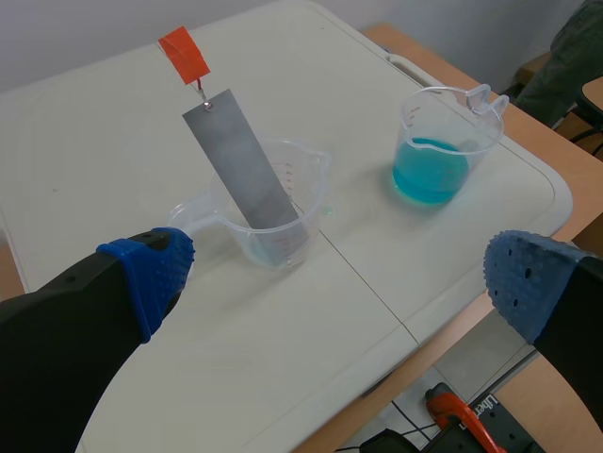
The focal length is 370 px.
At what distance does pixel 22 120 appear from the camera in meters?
0.44

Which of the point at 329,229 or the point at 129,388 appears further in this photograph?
the point at 329,229

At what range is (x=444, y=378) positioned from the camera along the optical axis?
1101 millimetres

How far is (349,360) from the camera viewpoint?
300mm

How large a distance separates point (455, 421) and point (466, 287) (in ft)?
0.78

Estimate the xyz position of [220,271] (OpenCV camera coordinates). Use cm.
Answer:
(-7.7, 3.4, 34.0)

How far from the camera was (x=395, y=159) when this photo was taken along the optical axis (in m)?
0.38

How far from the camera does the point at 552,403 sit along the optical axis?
493 mm

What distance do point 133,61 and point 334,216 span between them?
1.201 ft

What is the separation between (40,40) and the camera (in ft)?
1.92

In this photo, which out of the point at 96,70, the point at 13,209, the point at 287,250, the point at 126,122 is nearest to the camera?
the point at 287,250

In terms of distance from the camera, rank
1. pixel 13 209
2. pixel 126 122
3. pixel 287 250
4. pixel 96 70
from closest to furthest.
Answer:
pixel 287 250, pixel 13 209, pixel 126 122, pixel 96 70

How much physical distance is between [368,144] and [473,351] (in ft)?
3.15

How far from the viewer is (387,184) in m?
0.40

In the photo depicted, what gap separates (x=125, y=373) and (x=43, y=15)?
0.59 m

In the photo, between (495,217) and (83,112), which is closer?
(495,217)

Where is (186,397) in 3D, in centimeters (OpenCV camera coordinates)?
(-9.0, 12.5, 28.0)

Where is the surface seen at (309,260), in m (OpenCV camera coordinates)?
(0.004, 0.026, 0.349)

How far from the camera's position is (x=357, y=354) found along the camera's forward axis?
0.30 m

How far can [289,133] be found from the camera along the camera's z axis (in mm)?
441

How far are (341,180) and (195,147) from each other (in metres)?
0.17

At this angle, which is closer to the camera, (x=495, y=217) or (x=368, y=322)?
(x=368, y=322)

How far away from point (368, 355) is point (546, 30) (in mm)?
1767
